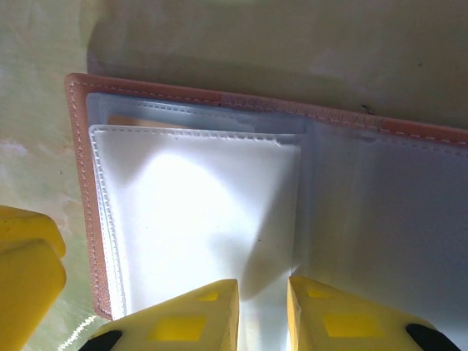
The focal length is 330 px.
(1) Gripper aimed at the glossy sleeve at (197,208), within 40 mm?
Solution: yep
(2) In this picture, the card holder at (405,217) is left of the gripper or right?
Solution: right
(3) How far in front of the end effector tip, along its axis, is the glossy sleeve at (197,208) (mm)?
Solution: roughly 15 mm
